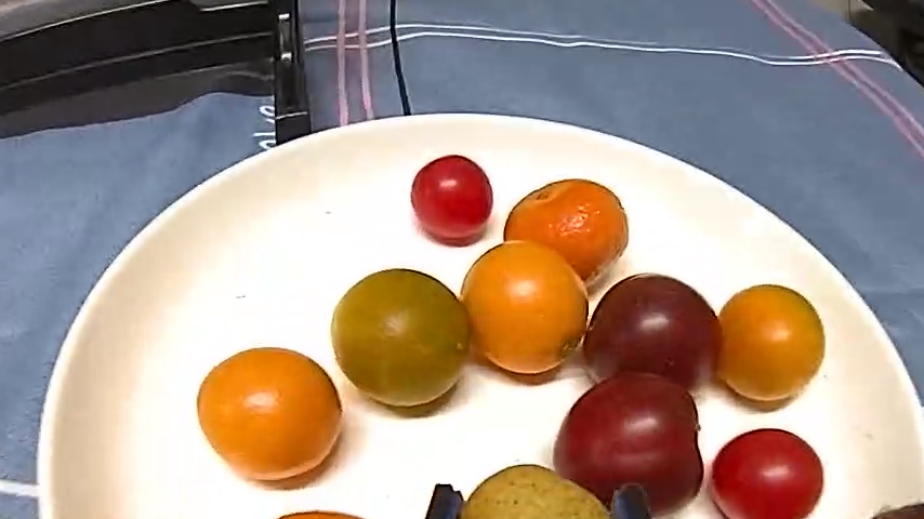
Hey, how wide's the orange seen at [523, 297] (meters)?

~0.035 meters

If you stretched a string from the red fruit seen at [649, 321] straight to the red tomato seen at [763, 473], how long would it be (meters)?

~0.051 meters

